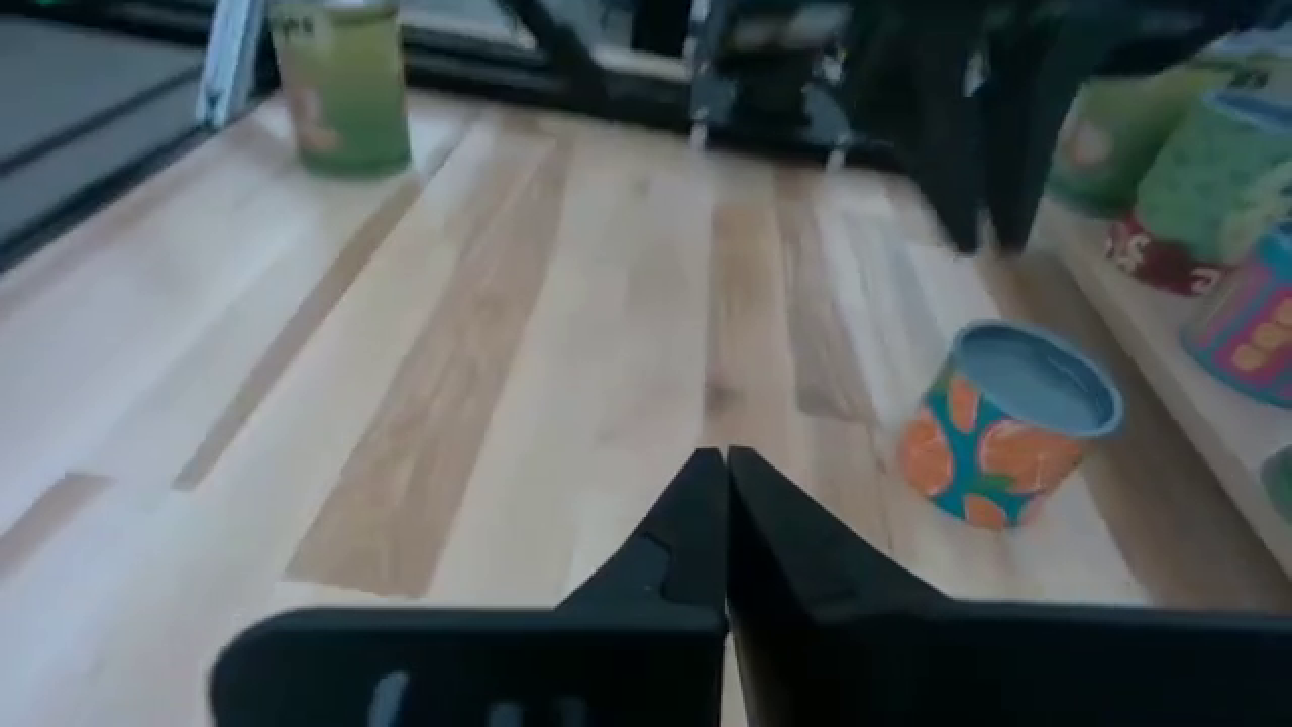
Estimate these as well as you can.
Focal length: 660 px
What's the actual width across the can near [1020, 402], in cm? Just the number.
5.9
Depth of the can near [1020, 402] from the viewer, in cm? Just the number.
24.9
